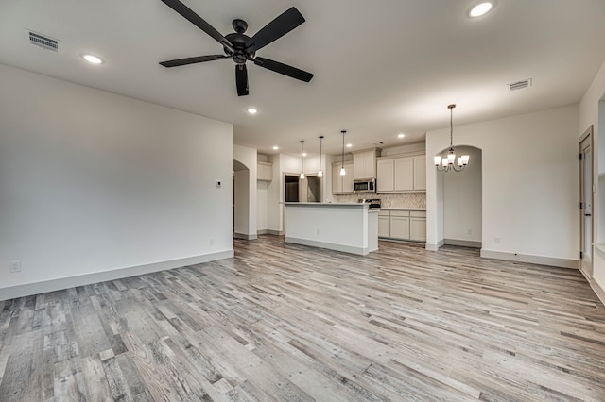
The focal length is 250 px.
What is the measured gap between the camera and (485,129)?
489 centimetres

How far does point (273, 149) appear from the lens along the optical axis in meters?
7.60

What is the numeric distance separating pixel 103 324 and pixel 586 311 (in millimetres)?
4823

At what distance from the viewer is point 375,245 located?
5668 millimetres

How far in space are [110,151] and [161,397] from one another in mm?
3512

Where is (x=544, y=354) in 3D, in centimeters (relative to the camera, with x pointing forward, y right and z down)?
(185, 182, 116)

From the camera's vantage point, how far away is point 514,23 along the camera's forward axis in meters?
2.17

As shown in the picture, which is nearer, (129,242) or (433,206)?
(129,242)

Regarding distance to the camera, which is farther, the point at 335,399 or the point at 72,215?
the point at 72,215

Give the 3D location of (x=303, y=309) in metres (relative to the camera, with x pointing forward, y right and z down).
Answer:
(2.63, 0.02, 1.16)

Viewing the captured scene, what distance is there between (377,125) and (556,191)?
10.8 ft

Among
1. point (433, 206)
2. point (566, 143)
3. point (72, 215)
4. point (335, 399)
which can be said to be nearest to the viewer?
point (335, 399)

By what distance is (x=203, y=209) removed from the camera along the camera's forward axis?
15.4ft

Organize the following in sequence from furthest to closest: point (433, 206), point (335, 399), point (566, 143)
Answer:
point (433, 206) > point (566, 143) > point (335, 399)

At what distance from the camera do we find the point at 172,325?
230cm

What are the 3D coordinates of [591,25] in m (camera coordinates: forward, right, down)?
(2.21, 2.59, -1.57)

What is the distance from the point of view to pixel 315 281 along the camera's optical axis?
3504mm

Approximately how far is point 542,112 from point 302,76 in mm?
4631

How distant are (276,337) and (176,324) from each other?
0.99 metres

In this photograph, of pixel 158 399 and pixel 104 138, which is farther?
pixel 104 138

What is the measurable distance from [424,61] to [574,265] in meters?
4.32

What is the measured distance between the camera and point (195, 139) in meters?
4.54

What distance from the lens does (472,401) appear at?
1.42 meters
